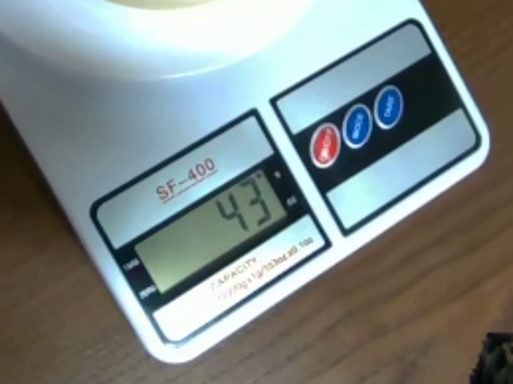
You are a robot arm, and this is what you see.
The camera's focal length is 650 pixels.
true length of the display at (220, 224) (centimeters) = 5.1
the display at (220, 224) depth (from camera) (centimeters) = 21.9
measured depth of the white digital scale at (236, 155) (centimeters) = 22.1
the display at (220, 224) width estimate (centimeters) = 1.8
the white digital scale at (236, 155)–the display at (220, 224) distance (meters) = 0.024
